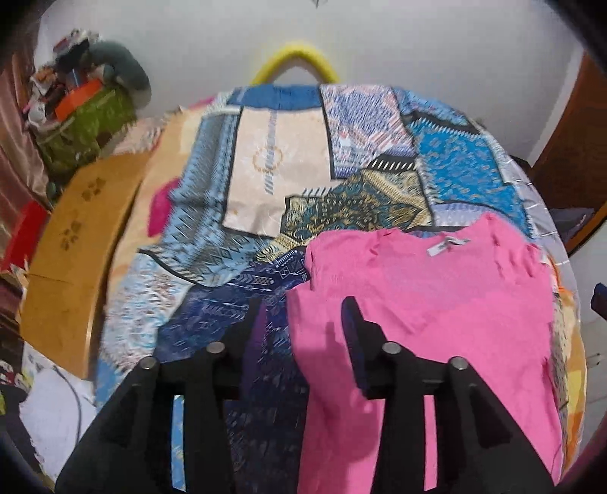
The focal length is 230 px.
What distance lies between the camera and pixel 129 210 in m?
0.36

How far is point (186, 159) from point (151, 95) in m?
1.18

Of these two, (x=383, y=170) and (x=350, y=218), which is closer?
(x=350, y=218)

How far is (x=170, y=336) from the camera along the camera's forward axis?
195 millimetres

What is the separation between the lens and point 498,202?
27.8 centimetres

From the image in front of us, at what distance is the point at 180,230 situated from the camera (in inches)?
11.60

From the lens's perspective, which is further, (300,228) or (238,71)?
(238,71)

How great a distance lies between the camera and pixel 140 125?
1.862ft

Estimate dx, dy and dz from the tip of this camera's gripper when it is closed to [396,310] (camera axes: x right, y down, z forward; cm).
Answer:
(7.6, 1.9, 4.6)

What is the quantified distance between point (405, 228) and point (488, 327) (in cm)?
15.6

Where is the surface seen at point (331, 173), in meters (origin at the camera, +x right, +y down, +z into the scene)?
(0.043, -0.116, 0.365)

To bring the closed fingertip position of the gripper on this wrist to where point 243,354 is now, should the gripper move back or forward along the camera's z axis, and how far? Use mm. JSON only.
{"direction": "back", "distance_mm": 58}

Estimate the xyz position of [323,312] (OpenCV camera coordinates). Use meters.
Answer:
(0.015, 0.053, 0.178)

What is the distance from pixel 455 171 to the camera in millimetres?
327

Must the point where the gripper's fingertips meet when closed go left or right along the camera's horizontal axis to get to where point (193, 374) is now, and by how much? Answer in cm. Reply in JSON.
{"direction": "left", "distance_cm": 3.5}

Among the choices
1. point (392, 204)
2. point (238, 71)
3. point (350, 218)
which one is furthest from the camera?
point (238, 71)

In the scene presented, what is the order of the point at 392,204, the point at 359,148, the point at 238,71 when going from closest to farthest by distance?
the point at 392,204 → the point at 359,148 → the point at 238,71

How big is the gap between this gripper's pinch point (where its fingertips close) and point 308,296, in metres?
0.06

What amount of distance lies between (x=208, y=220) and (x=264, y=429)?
10.51 inches

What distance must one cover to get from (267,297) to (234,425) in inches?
5.14

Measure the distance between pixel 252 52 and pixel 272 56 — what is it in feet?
0.37

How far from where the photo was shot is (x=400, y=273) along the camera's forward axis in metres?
0.22

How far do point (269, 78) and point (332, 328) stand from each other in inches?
50.20

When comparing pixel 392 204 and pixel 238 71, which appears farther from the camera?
pixel 238 71

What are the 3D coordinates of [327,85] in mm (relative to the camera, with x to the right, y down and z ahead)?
(53, -372, 450)

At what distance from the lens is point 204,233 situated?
0.984 ft

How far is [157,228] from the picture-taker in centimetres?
29.7
